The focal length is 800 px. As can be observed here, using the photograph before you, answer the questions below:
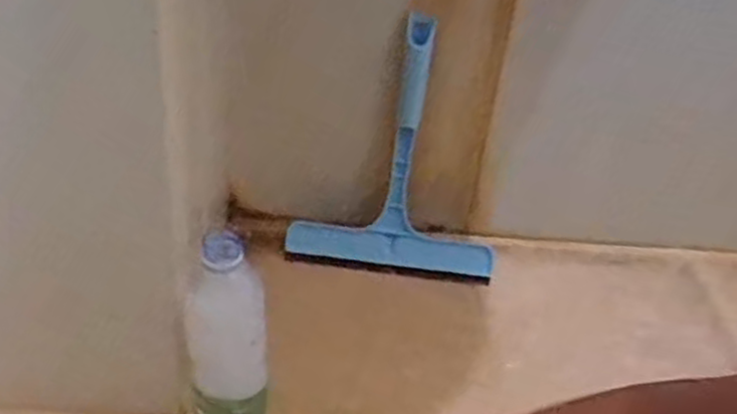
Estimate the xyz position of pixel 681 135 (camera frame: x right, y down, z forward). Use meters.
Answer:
(0.398, -0.091, 1.028)

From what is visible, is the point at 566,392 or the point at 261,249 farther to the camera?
the point at 261,249

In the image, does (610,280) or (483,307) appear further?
(610,280)

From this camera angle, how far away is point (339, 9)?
87.4 cm

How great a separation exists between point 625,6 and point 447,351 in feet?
1.38

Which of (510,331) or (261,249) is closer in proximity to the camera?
(510,331)

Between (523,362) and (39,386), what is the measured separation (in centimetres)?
48.3

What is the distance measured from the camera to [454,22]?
88.9 cm

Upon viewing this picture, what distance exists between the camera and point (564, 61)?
0.95m

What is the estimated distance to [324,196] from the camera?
3.216 feet

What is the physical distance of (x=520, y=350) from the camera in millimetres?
863

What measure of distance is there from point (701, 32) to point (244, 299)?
23.80 inches

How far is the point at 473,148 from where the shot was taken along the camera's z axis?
3.449ft

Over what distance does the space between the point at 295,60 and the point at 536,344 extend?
0.43m

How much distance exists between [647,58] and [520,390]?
417 mm

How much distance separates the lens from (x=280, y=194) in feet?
3.21

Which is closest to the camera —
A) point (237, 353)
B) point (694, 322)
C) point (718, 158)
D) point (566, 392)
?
point (237, 353)

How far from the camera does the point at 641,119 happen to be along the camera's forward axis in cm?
101.7

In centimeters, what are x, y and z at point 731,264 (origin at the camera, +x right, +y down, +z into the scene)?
(48.5, 7.7, 107.8)

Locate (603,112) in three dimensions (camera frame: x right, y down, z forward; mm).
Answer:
(295, -119, 1012)

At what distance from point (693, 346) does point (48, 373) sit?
0.69 m

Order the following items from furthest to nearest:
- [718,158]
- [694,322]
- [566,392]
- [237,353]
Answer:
[718,158]
[694,322]
[566,392]
[237,353]

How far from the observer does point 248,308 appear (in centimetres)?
64.3
